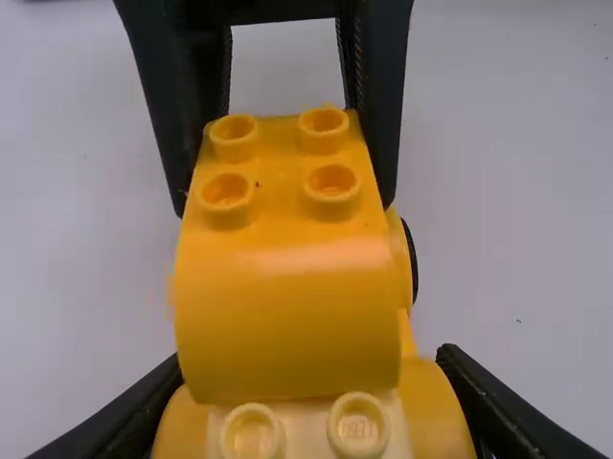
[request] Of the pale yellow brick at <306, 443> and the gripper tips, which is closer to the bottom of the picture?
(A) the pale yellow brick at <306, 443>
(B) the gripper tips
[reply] (A)
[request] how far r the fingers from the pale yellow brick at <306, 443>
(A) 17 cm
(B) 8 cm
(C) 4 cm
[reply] (C)
